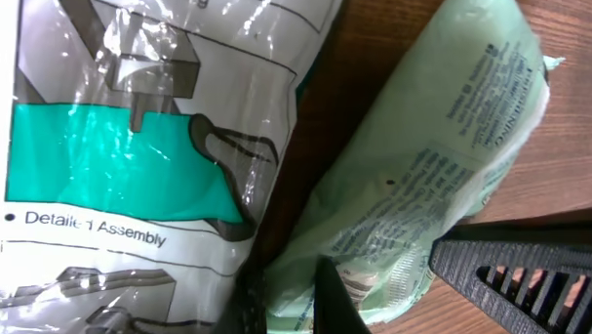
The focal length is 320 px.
> Of the point at (244, 23) and the point at (319, 96), which is a longer way from the camera?
point at (319, 96)
> Tell me the distance between the point at (467, 143) and the point at (319, 96). (in cm)
4.0
> Looking at this photo, what's the depth of the teal-and-white printed bag at (131, 156)? (in cm)
6.0
> Quick one: depth of the point at (351, 238)? (in cm)
8.5
> Camera distance of the point at (118, 183)? (in cm)
6.1
> the camera and the point at (392, 180) more than 10 centimetres apart? Reply YES or NO.
NO
